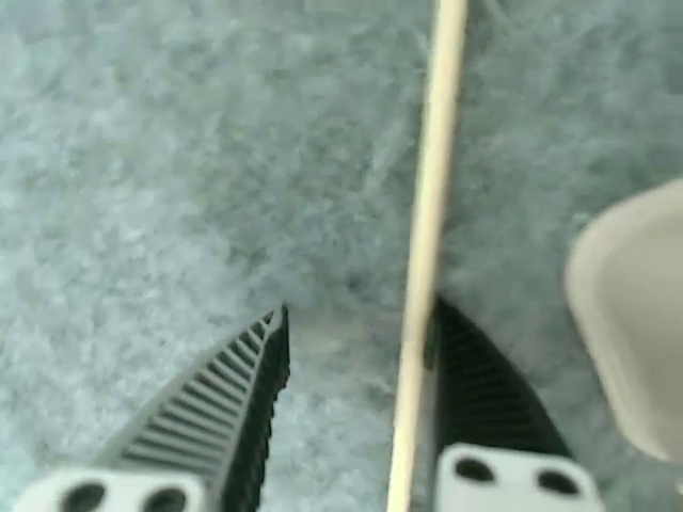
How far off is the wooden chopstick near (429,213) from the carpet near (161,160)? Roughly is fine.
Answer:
0.07 m.
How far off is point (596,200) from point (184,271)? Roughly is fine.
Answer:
0.10 m.
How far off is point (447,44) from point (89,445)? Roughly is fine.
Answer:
0.14 m.
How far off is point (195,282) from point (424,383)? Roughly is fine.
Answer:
0.06 m.
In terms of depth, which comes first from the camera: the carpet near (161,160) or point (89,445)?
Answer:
The carpet near (161,160).
